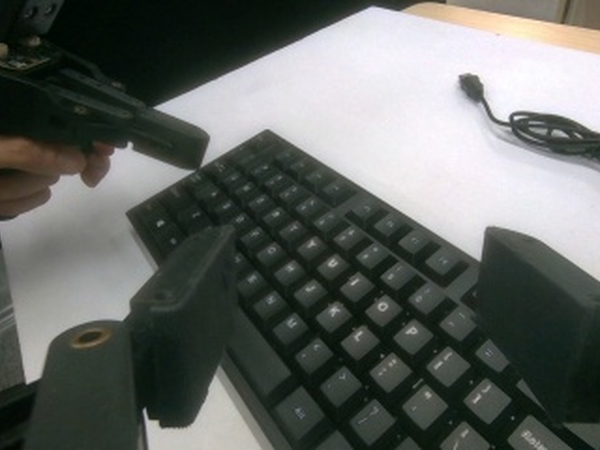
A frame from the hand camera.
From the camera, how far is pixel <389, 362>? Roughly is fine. 7 in, roughly.
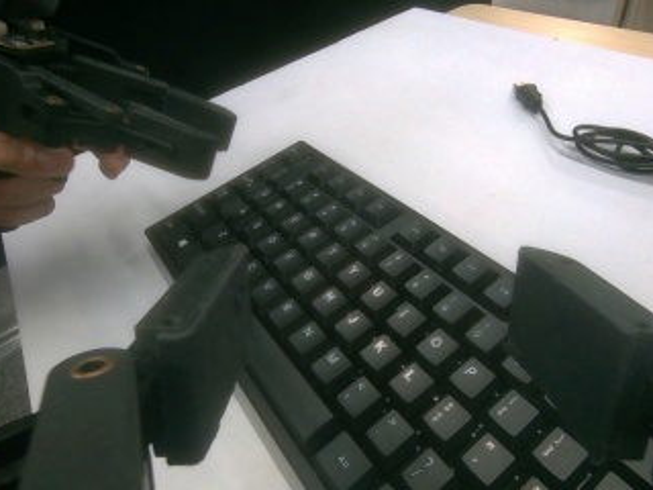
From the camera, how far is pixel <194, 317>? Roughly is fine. 3 in, roughly.
